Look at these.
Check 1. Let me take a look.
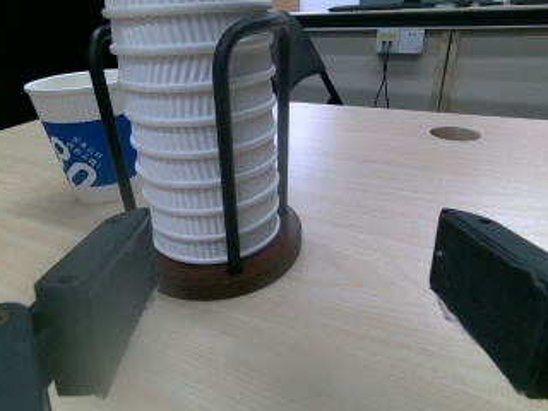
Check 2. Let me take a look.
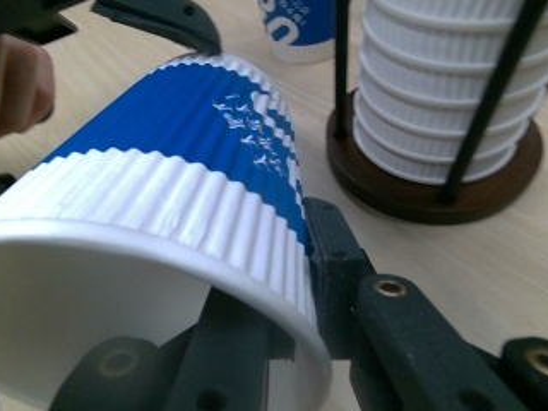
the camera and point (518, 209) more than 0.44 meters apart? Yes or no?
no

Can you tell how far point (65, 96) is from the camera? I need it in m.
0.288 meters

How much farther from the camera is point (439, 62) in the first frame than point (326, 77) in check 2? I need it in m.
1.184 meters

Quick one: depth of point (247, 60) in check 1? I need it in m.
0.162 meters

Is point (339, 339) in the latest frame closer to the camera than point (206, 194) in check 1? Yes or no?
yes

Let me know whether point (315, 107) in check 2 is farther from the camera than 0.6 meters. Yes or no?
no

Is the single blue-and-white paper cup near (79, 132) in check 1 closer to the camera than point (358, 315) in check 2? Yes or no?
no

